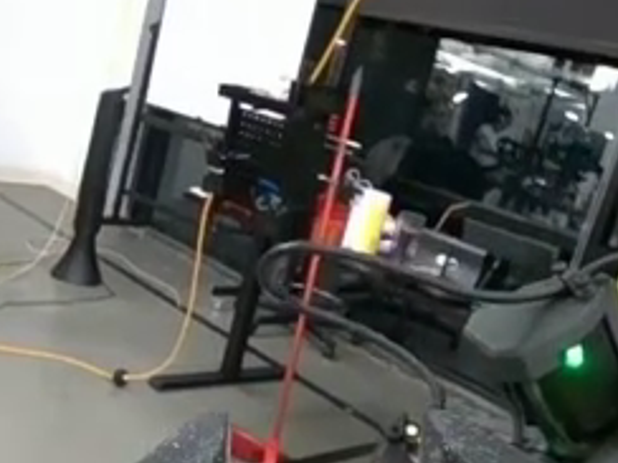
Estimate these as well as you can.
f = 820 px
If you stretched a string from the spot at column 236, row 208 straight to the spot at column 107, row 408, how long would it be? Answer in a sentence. The real-world distance between the spot at column 236, row 208 and the spot at column 107, row 408 is approximately 83 cm.
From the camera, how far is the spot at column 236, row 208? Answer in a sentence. The spot at column 236, row 208 lies at roughly 283 cm from the camera.
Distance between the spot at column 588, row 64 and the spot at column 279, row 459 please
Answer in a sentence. The spot at column 279, row 459 lies at a distance from the spot at column 588, row 64 of about 212 cm.
